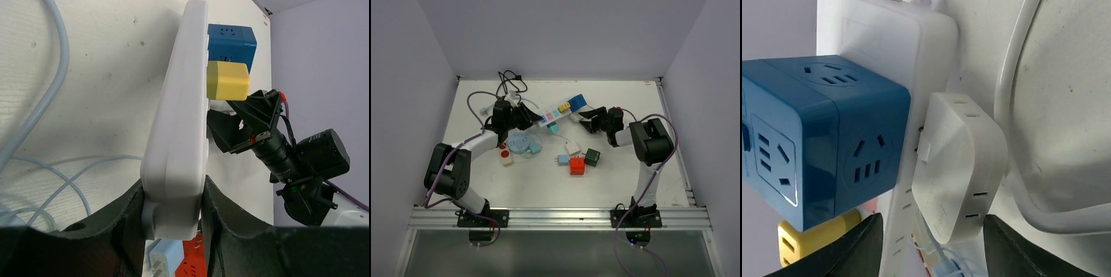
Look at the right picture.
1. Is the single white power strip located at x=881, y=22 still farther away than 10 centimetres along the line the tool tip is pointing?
Nope
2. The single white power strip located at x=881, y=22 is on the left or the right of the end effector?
Left
